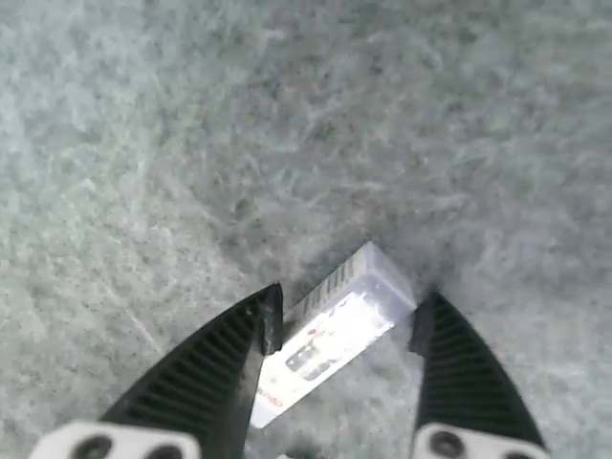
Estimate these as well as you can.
In this photo, of the spot at pixel 34,389 and the spot at pixel 215,285, the one closer to the camera is the spot at pixel 215,285.
The distance from the spot at pixel 282,119 to the spot at pixel 215,285 is 5.4 cm.
The actual distance between the spot at pixel 34,389 and the spot at pixel 379,261 is close to 14.0 cm.
The real-world distance between the spot at pixel 101,273 and the spot at pixel 395,266 is approximately 9.1 cm.
Looking at the spot at pixel 395,266 and the spot at pixel 101,273, the camera sits closer to the spot at pixel 395,266.
